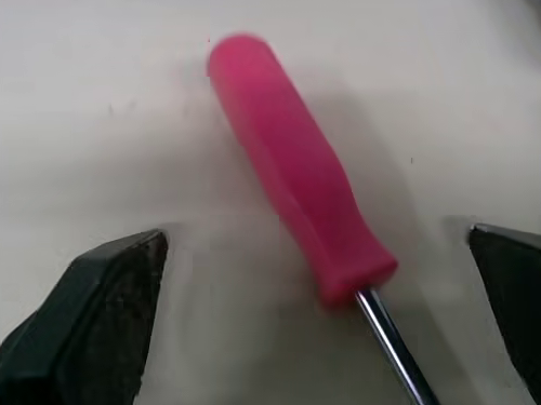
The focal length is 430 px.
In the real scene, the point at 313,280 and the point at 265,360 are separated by 2 cm, point to point.
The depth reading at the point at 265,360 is 9 cm.
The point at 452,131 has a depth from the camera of 12 cm.
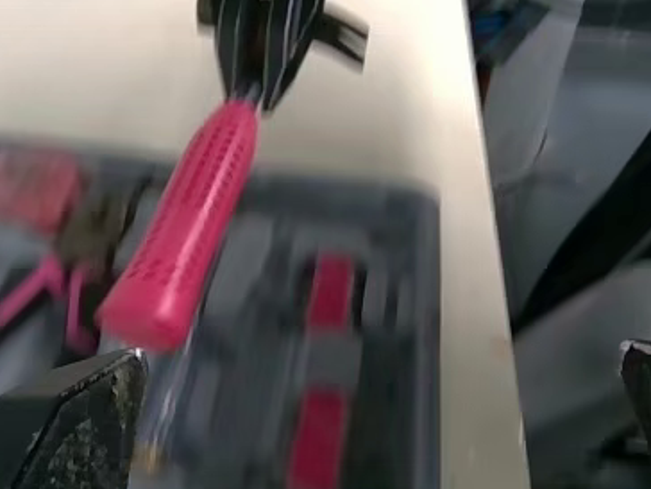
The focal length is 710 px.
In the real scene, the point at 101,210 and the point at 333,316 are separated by 12 cm, point to point.
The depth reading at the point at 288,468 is 23 cm.
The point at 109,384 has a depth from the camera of 9 cm.
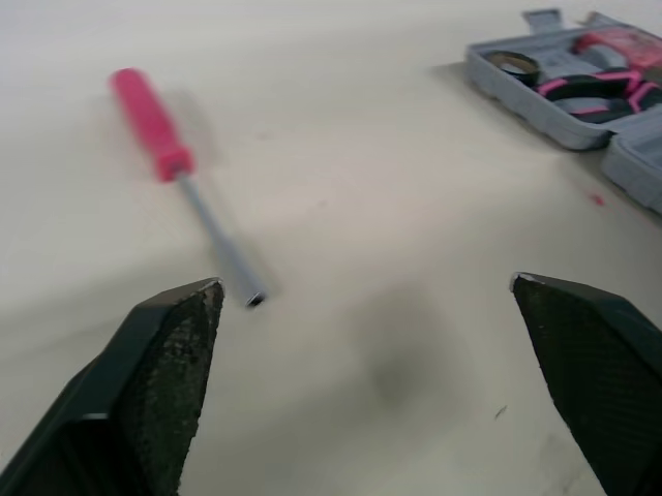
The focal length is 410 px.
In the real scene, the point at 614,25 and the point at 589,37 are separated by 4 cm, point to point.
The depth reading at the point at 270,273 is 16 cm.
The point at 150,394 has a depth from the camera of 6 cm.
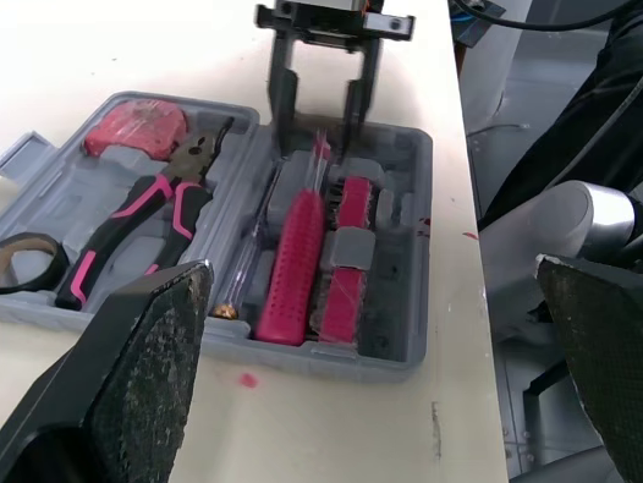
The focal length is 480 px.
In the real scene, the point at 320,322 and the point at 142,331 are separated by 17 cm, point to point.
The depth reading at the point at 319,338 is 23 cm.
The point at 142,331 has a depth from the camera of 7 cm.
